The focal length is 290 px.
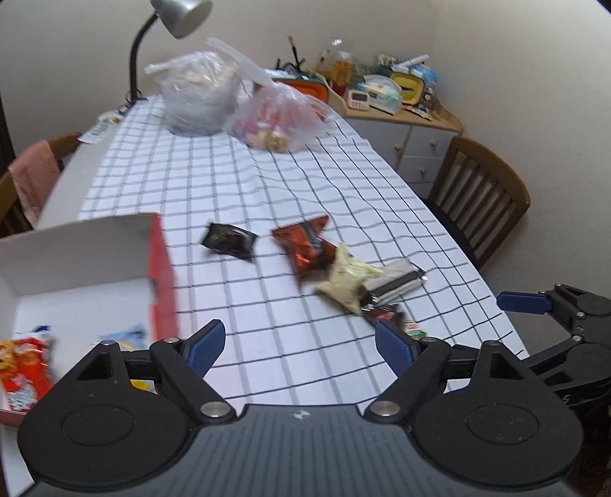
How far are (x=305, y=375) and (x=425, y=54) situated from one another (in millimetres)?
1398

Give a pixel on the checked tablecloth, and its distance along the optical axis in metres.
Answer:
[211,178], 0.524 metres

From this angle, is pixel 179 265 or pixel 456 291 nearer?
pixel 179 265

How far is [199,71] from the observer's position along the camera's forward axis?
571mm

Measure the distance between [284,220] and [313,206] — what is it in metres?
0.07

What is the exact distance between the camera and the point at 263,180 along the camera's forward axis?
52.1 cm

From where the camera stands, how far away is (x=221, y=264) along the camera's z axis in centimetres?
38.5

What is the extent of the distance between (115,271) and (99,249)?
0.04 meters

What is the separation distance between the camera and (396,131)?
0.93 metres

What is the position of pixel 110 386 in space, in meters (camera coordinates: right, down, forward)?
(-0.051, 0.036, 0.057)

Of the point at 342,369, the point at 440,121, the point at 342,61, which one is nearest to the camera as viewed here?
the point at 342,369

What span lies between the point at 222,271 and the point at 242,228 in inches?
2.71

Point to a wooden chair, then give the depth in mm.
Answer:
[481, 190], 981 mm

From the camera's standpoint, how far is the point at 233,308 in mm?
341

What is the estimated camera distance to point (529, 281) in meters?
0.83

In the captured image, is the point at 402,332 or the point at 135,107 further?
the point at 135,107

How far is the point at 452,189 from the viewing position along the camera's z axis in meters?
1.10

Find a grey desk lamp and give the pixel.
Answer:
(176, 14)

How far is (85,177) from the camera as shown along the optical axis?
1.570ft

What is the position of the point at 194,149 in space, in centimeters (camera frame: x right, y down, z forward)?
(-24.9, -22.4, 59.4)
